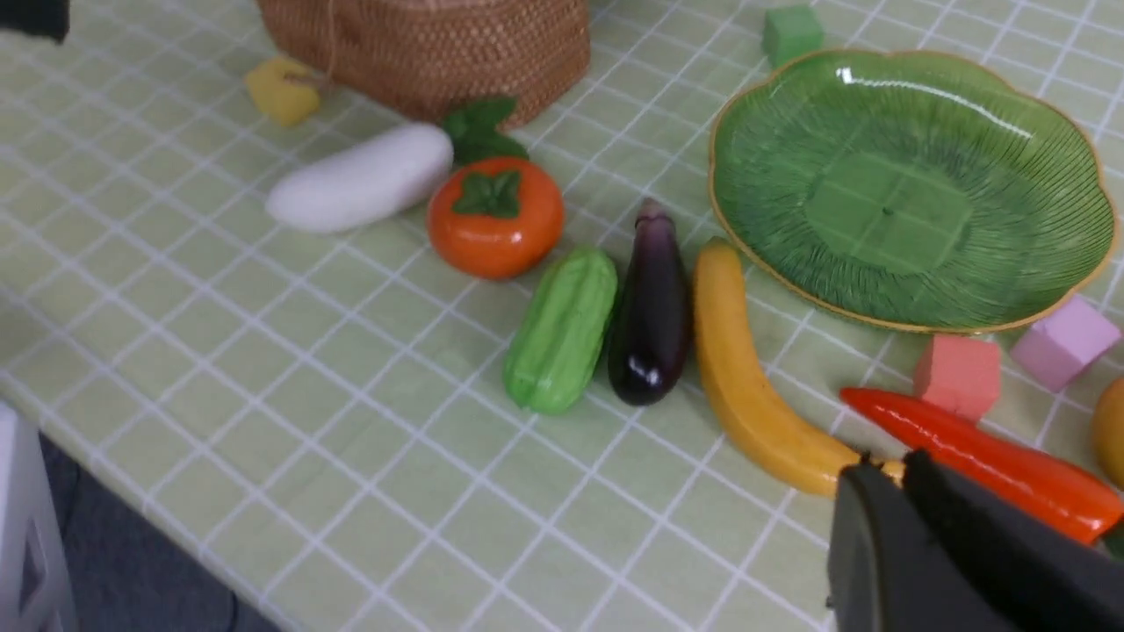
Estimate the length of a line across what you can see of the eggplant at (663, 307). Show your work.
Real size: about 4.4 cm
Edges: (619, 296), (691, 314)
Size in the image = sqrt((691 - 619)^2 + (314 - 296)^2) = 74 px
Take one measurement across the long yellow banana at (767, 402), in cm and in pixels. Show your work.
Real size: about 14.5 cm
Edges: (694, 280), (823, 495)
Size in the image = sqrt((823 - 694)^2 + (495 - 280)^2) = 251 px
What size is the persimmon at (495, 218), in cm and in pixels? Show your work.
Real size: about 8.5 cm
Edges: (449, 265), (543, 170)
Size in the image = sqrt((543 - 449)^2 + (265 - 170)^2) = 134 px
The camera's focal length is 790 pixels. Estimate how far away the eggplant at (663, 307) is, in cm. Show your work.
Distance = focal length * real size / size in the image = 790 * 4.4 / 74 = 47.0 cm
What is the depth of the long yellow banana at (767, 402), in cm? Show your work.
Distance = focal length * real size / size in the image = 790 * 14.5 / 251 = 45.6 cm
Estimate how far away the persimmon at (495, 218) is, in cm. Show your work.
Distance = focal length * real size / size in the image = 790 * 8.5 / 134 = 50.1 cm
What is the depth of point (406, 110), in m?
0.60
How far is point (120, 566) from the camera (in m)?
1.20
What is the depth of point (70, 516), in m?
1.25
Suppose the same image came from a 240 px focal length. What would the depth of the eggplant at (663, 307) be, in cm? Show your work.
Distance = focal length * real size / size in the image = 240 * 4.4 / 74 = 14.3 cm
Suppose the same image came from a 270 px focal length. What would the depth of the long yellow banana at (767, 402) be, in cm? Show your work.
Distance = focal length * real size / size in the image = 270 * 14.5 / 251 = 15.6 cm
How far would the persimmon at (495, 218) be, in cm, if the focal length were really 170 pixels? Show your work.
Distance = focal length * real size / size in the image = 170 * 8.5 / 134 = 10.8 cm
